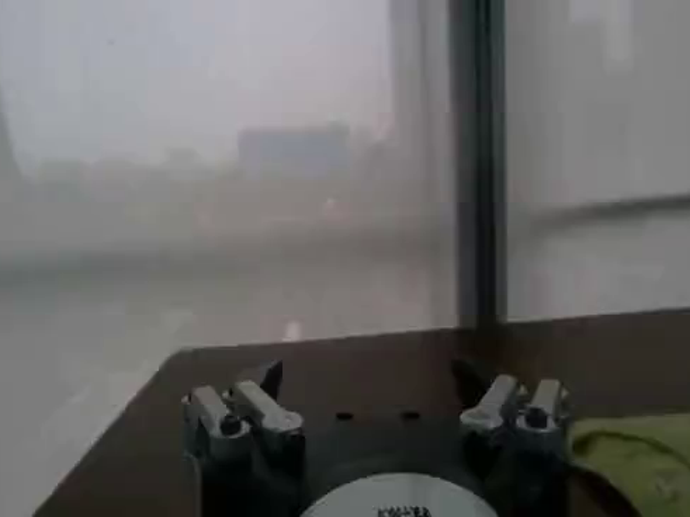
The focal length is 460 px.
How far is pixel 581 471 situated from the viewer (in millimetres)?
387

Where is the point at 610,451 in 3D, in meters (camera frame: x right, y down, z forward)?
(0.234, 0.170, 0.404)

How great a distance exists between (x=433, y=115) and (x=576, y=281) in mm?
421

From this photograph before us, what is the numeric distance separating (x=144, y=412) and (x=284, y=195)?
0.422 m

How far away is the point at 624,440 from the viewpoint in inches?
16.61

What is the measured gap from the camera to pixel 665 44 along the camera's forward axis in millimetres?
795

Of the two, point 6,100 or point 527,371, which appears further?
point 6,100

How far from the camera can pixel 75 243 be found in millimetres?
838

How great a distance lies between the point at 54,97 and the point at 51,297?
1.169 feet

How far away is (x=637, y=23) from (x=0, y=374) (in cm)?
132.3

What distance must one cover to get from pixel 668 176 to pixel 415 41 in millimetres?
526

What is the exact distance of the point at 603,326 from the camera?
0.675 metres

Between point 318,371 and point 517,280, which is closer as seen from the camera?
point 318,371

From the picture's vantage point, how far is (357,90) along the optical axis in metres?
0.790

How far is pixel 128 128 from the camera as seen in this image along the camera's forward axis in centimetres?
79.7

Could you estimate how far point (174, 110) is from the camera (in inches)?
31.18

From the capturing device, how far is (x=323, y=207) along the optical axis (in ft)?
2.709

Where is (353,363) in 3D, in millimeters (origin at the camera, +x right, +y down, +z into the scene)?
(12, 144, 639)

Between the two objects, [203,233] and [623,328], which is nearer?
[623,328]

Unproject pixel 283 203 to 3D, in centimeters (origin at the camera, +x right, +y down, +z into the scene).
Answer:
(-11.0, -9.9, 82.6)

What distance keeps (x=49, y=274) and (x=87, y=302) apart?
0.084 metres
